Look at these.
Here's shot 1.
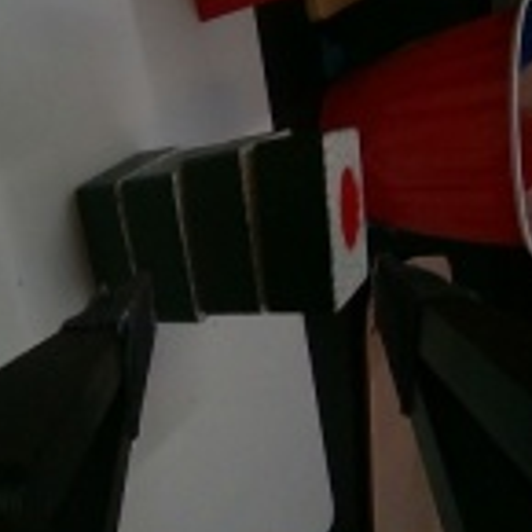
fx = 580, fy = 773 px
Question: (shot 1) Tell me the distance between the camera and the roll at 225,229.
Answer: 17.1 centimetres

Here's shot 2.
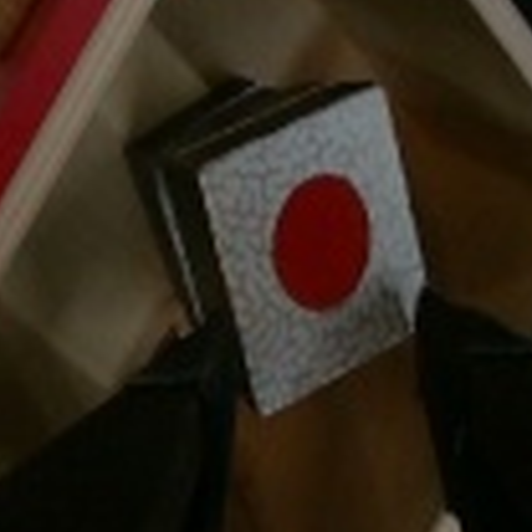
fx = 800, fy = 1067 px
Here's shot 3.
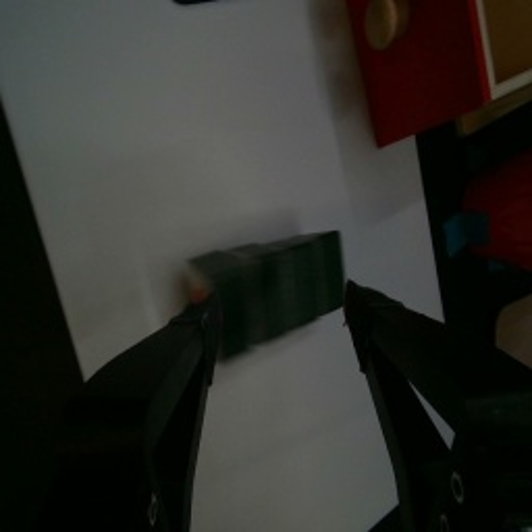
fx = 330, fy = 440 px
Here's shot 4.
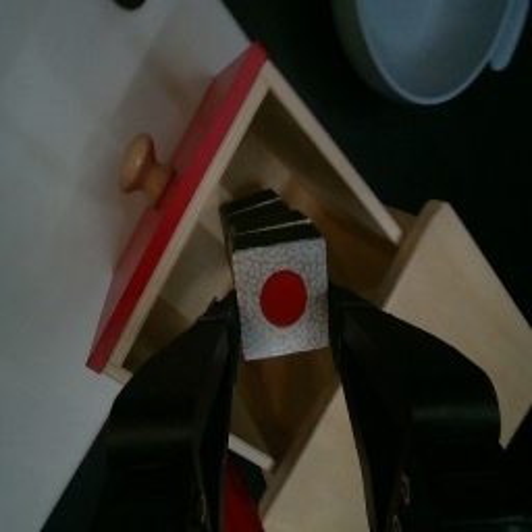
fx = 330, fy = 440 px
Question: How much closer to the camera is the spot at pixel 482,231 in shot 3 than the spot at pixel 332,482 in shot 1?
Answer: 6.3 centimetres

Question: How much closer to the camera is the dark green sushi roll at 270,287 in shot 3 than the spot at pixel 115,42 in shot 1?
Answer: 3.0 centimetres

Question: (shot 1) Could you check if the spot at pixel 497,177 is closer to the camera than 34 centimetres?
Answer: yes

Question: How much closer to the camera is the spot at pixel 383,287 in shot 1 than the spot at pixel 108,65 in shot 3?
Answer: 4.8 centimetres

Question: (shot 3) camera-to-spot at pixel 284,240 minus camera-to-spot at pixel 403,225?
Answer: -4.8 centimetres

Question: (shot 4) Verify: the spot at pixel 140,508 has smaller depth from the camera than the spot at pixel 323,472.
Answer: yes

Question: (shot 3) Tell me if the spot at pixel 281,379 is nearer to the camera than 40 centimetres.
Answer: yes

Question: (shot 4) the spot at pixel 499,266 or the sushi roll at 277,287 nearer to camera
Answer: the sushi roll at 277,287

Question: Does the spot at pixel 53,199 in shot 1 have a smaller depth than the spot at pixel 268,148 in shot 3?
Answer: yes

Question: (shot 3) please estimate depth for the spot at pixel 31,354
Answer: 17.5 centimetres

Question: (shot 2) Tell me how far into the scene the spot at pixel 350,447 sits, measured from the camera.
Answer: 19.1 centimetres

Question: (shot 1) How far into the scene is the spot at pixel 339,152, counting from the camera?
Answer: 16.1 centimetres

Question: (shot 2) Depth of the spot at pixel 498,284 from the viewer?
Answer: 17.7 centimetres

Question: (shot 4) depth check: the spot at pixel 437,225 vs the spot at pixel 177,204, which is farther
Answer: the spot at pixel 437,225

